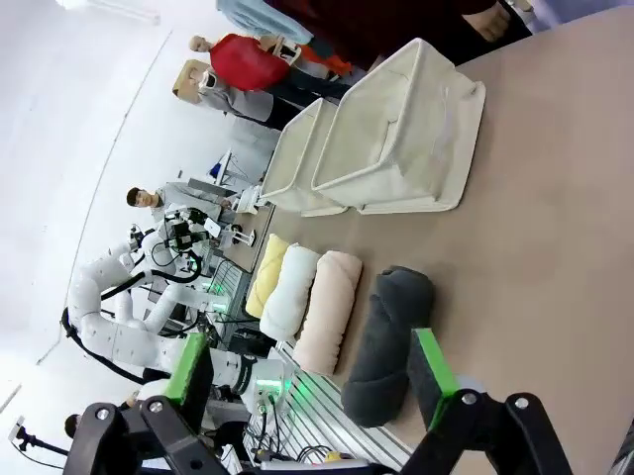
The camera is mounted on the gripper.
What's the camera depth reading for the surface at <353, 102>? Tell me briefly. Its depth is about 0.69 metres.
What's the camera depth reading for the surface at <101, 188>? Tell me briefly. Its depth is about 4.00 metres.
What's the camera depth reading for the surface at <478, 425>? Tell me briefly. Its depth is about 0.09 metres.
